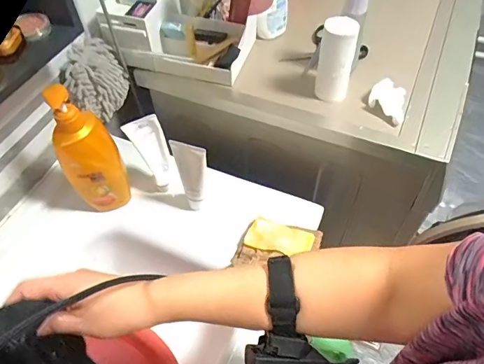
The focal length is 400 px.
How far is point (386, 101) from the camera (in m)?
0.656
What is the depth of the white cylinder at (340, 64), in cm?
65.0
